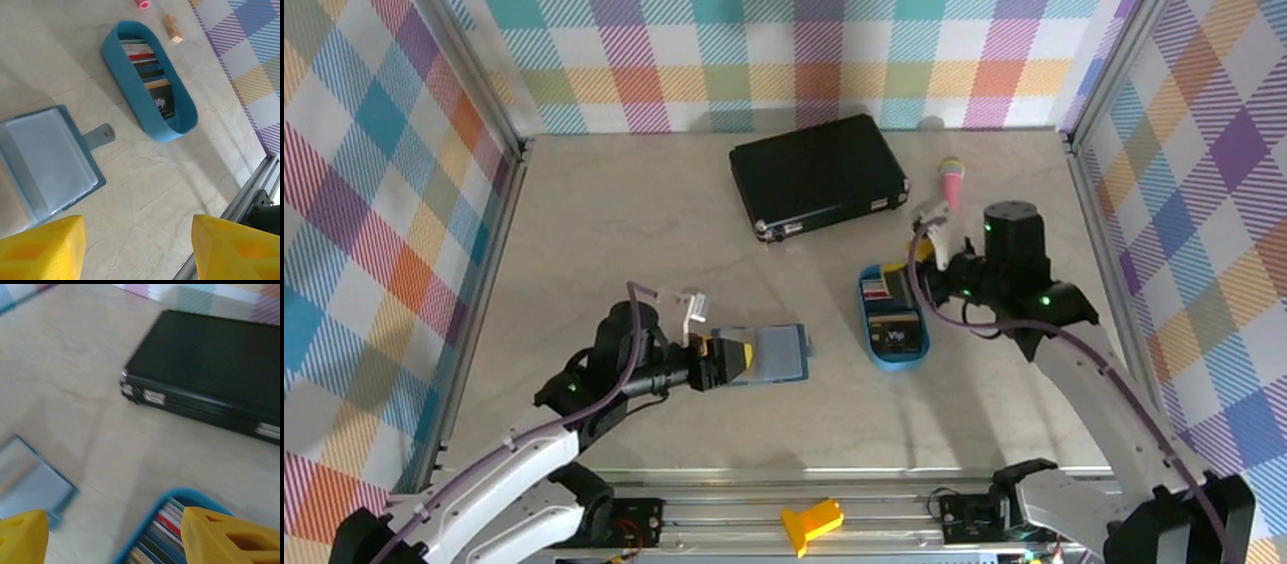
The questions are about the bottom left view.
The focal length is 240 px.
Please report the left/right offset of the black case at [223, 370] from the gripper.
6.6 in to the right
For this image, determine the depth of the black case at [223, 370].
About 14.1 in
